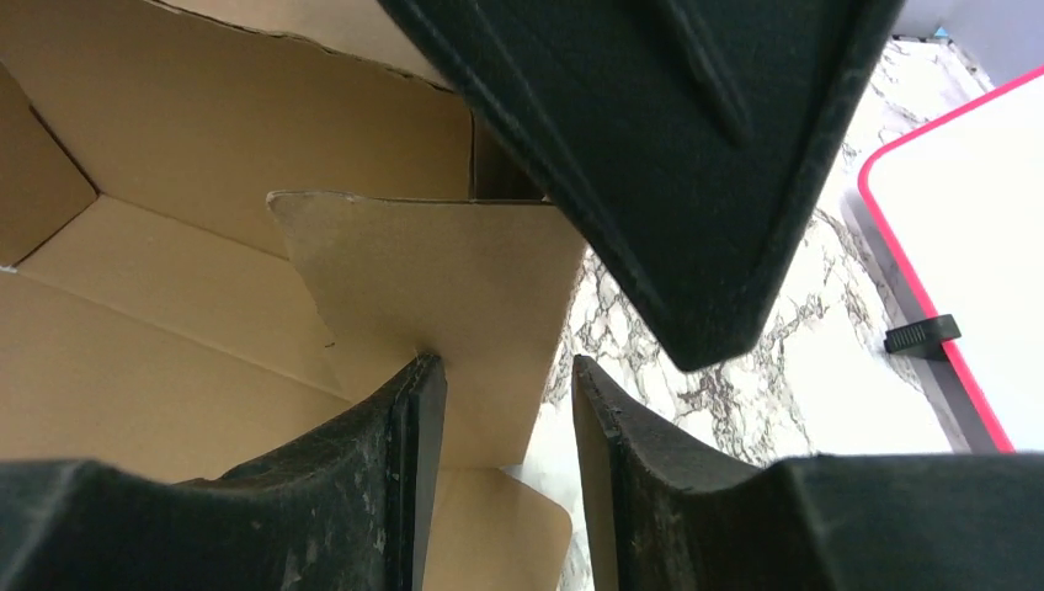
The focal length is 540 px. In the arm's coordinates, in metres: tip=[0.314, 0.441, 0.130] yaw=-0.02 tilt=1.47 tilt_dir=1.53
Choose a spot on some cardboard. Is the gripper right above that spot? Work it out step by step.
Cardboard: pixel (440, 277)
Going straight down, the gripper lands at: (506, 366)
Error right in the picture ≈ -0.018 m
Error up in the picture ≈ 0.003 m
Picture right, in the arm's axes = (cos(yaw), sin(yaw)) = (cos(-0.02), sin(-0.02)) = (1.000, -0.020)
Picture up, in the arm's axes = (-sin(yaw), cos(yaw)) = (0.020, 1.000)
Move = error right × picture right + error up × picture up = -0.018 × (1.000, -0.020) + 0.003 × (0.020, 1.000) = (-0.018, 0.003) m
Target = tip + move = (0.314, 0.441) + (-0.018, 0.003) = (0.296, 0.444) m
Distance to move = √((-0.018)² + 0.003²) = 0.018 m
Lined up (within 0.02 m)? 0.018 < 0.02, so yes
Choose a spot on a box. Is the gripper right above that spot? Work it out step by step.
Box: pixel (219, 308)
Going straight down, the gripper lands at: (506, 366)
Error right in the picture ≈ -0.133 m
Error up in the picture ≈ 0.076 m
Picture right, in the arm's axes = (cos(yaw), sin(yaw)) = (cos(-0.02), sin(-0.02)) = (1.000, -0.020)
Picture up, in the arm's axes = (-sin(yaw), cos(yaw)) = (0.020, 1.000)
Move = error right × picture right + error up × picture up = -0.133 × (1.000, -0.020) + 0.076 × (0.020, 1.000) = (-0.131, 0.079) m
Target = tip + move = (0.314, 0.441) + (-0.131, 0.079) = (0.183, 0.520) m
Distance to move = √((-0.131)² + 0.079²) = 0.153 m
Lined up (within 0.02 m)? 0.153 ≥ 0.02, so no
